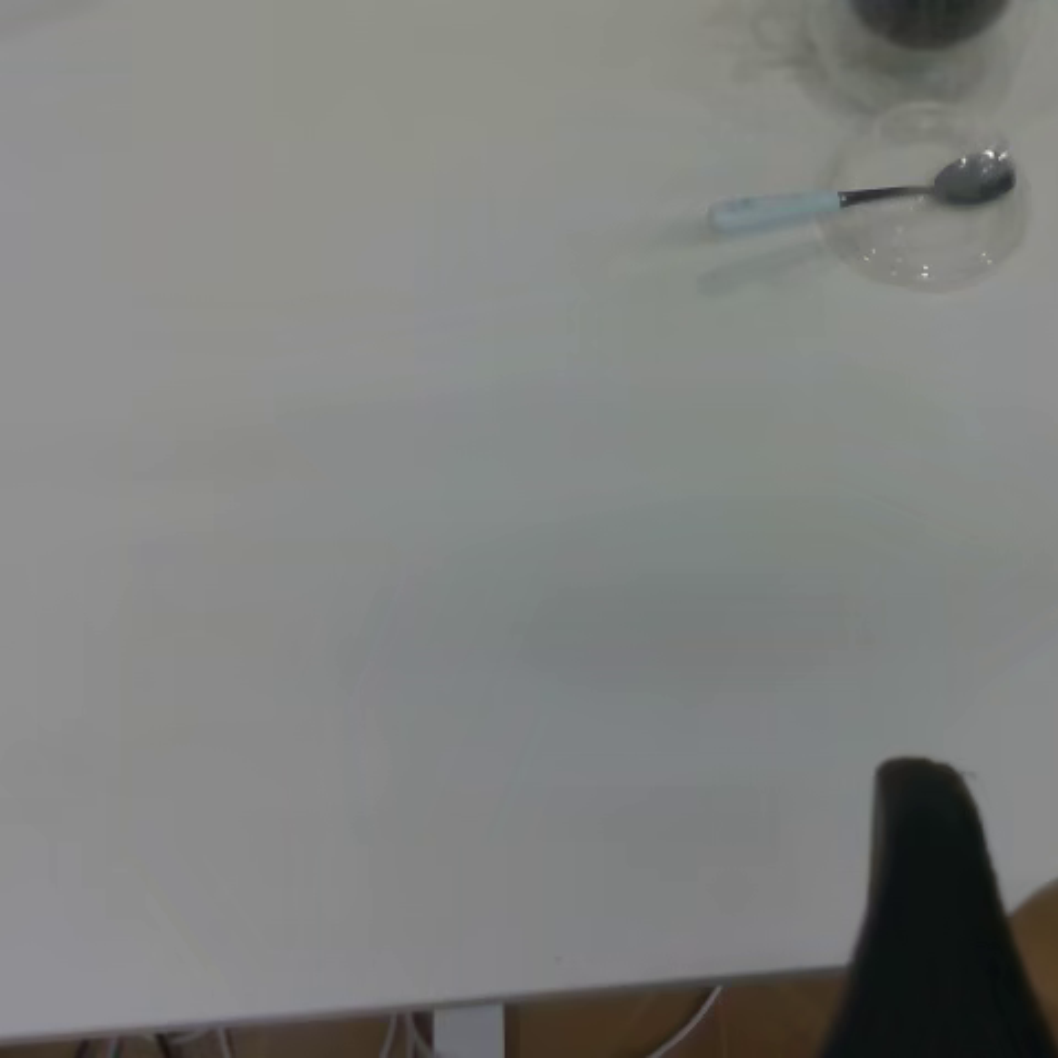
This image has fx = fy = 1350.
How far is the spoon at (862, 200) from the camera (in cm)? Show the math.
Actual size ≈ 13.0 cm
Edge pixels: (714, 230), (1015, 170)
Apparent size = √((1015 - 714)² + (230 - 170)²) = 307 px
Depth = focal length × actual size / apparent size = 1350 × 13.0 / 307 = 57.2 cm
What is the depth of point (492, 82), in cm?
60.8
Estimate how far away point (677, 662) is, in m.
0.489
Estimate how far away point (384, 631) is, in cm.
49.6
